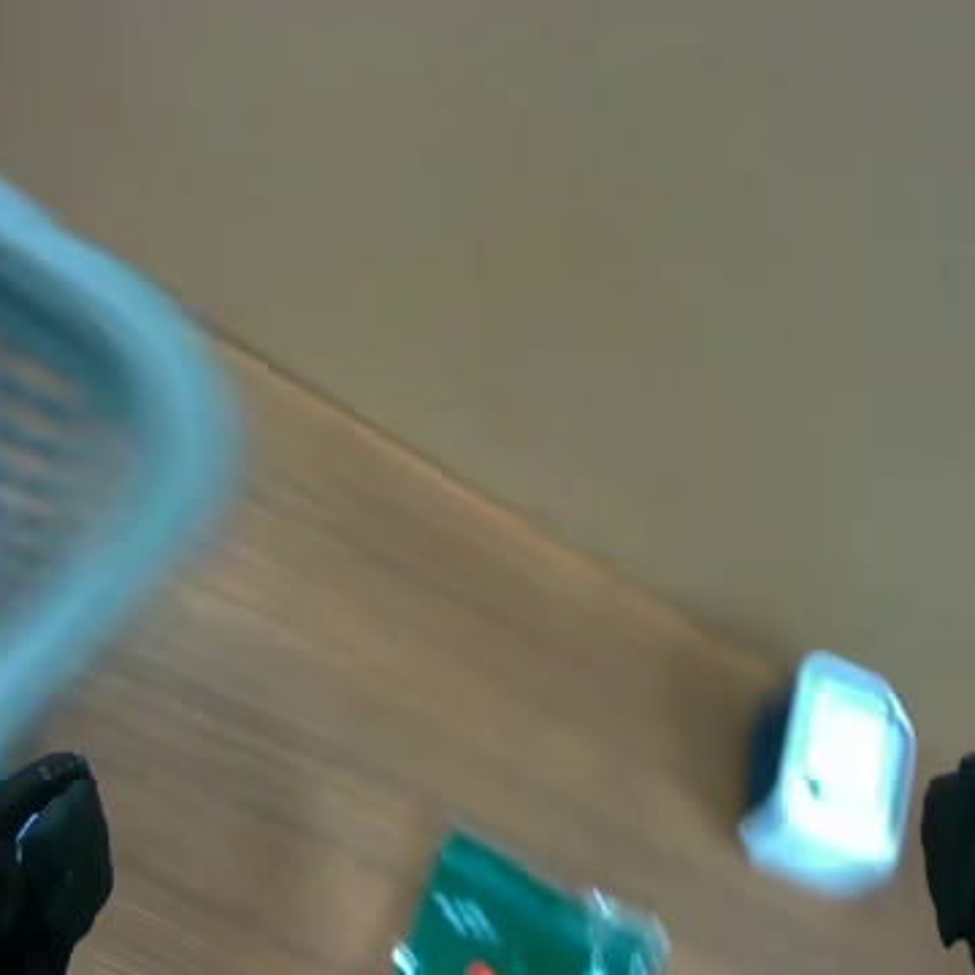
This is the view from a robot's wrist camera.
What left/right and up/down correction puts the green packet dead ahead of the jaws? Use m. 0.016 meters to the left; 0.362 meters down.
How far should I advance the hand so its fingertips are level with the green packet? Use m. About 0.263 meters.
